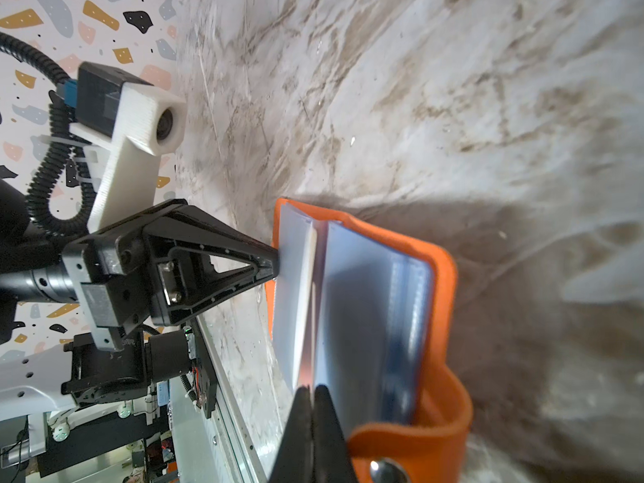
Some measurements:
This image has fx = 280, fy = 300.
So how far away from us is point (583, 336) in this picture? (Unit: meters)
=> 0.072 m
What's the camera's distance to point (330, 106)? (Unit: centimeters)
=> 14.7 cm
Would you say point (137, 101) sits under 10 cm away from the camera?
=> No
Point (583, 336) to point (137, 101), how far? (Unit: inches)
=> 7.8 in
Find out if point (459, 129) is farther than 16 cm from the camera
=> No
